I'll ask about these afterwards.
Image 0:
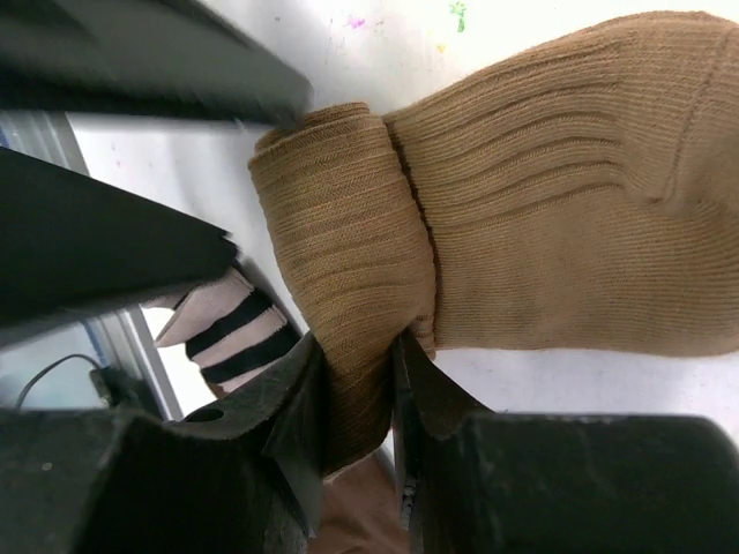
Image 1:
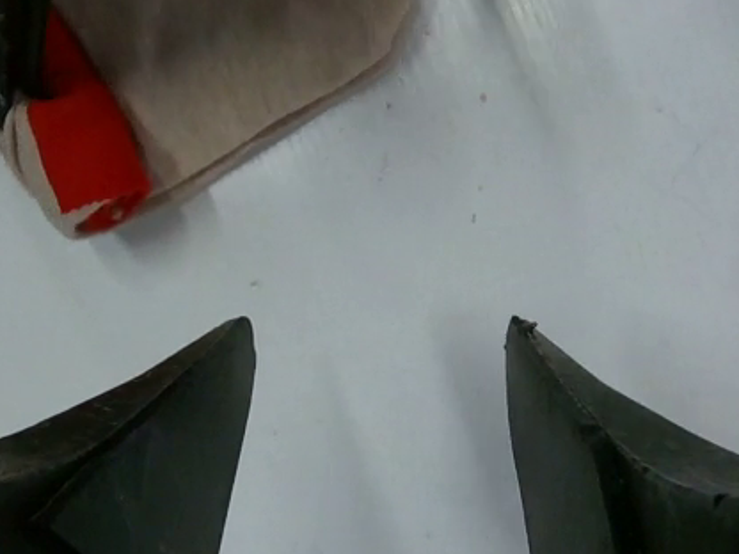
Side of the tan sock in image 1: left.
